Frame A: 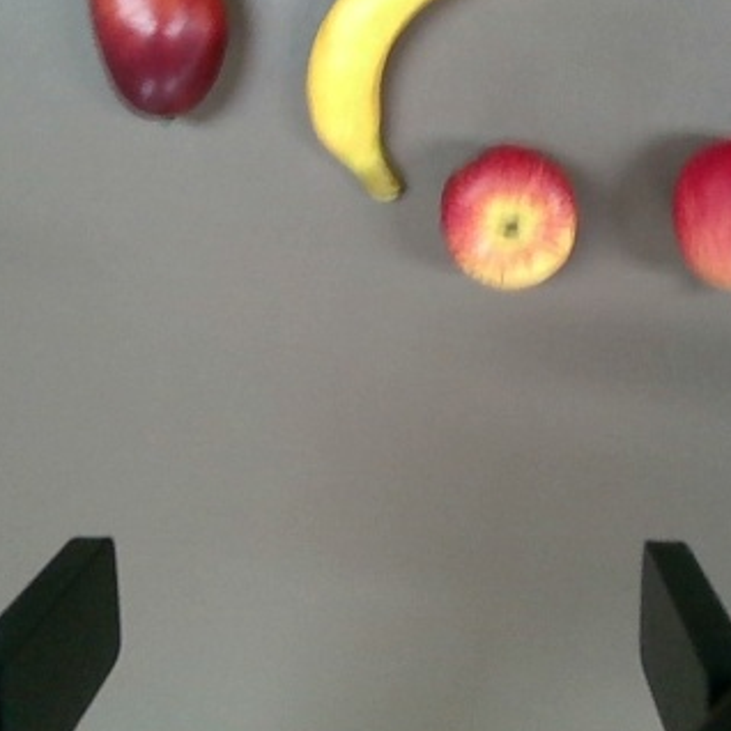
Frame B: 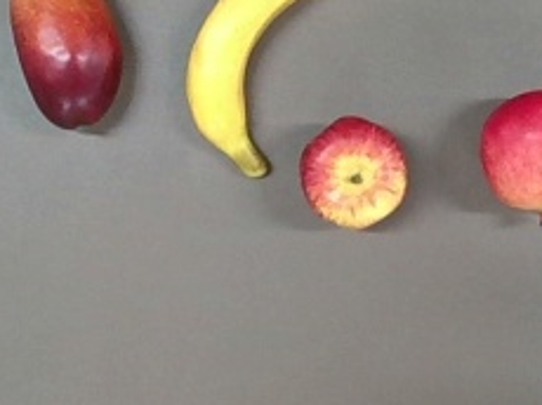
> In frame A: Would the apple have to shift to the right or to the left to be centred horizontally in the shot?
Left
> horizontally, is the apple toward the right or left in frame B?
Right
